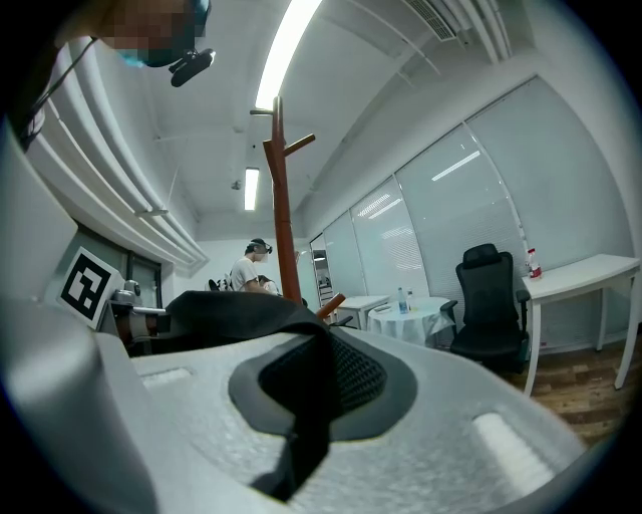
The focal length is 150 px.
Can you measure the spot at pixel 391,127 to the spot at pixel 312,261, in metres?
Somewhere around 3.71 meters.

Distance from camera: which is greater, the spot at pixel 391,127 or the spot at pixel 231,250?
the spot at pixel 231,250

What's the camera depth reading for the spot at pixel 221,257, in metres?
Its depth is about 3.38 meters.

Okay, the spot at pixel 312,261 versus the spot at pixel 380,213: which one's closer to the camera?
The spot at pixel 380,213 is the nearer one.

What is the distance between the camera and the spot at pixel 399,201, in metres?
1.87 meters.

Tell me how far it is between the spot at pixel 312,259 and the spot at pixel 399,201. Answer in metres.
Just about 3.09 meters.

How far away from the viewer does the spot at pixel 312,259 sit, in metres?
Roughly 4.50 meters.

So how far is the spot at pixel 380,213 from the spot at pixel 231,250, in metres?
About 3.54 meters, straight-line.

